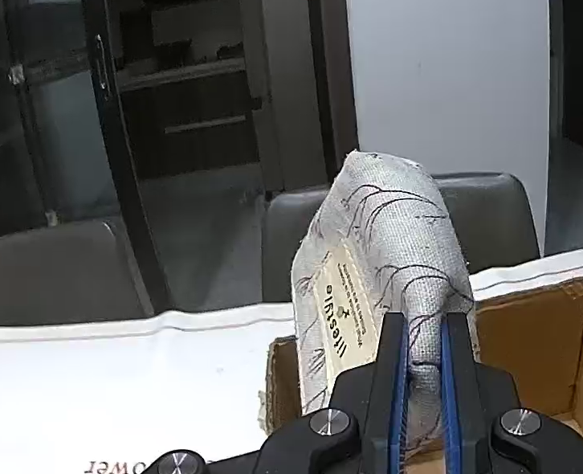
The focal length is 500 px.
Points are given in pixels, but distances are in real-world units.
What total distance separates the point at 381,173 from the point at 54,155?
5.392ft

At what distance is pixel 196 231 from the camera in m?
2.611

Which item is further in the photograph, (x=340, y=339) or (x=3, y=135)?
(x=3, y=135)

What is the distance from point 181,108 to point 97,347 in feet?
9.405

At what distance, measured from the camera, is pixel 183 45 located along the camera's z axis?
11.036 feet

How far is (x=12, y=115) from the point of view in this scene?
4.817ft

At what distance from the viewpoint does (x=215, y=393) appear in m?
0.498

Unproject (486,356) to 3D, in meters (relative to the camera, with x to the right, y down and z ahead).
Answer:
(0.134, 0.087, 0.324)

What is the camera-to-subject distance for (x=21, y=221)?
164.4 centimetres

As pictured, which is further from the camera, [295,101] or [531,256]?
[295,101]

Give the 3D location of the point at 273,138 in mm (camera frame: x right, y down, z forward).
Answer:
(-66, -322, 1625)

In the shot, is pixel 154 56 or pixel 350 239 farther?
pixel 154 56

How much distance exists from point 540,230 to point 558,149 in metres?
1.886

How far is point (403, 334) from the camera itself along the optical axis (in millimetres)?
111

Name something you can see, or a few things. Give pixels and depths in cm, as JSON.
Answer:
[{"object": "grey rolled cloth", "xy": [381, 250], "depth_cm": 13.7}]

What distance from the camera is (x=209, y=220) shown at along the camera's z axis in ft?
8.922

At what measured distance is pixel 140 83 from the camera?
3.181 m

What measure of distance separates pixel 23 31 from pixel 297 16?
0.912m
